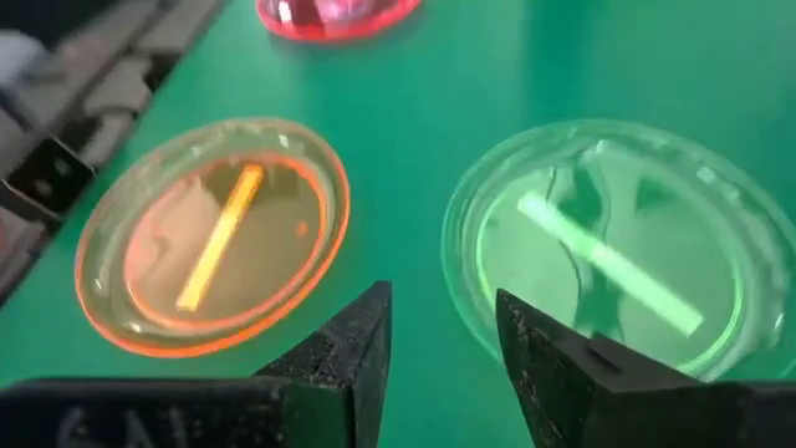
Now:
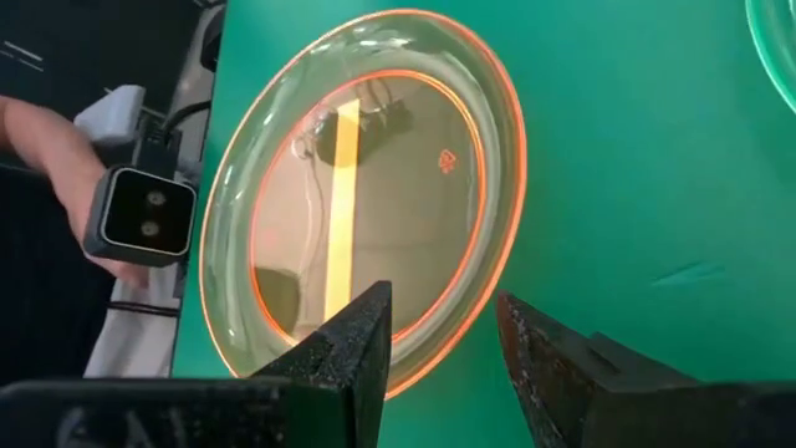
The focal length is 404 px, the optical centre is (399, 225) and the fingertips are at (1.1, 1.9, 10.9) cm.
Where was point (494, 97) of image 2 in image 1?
[340, 200]
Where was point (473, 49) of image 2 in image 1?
[336, 169]
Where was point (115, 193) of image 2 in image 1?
[32, 152]
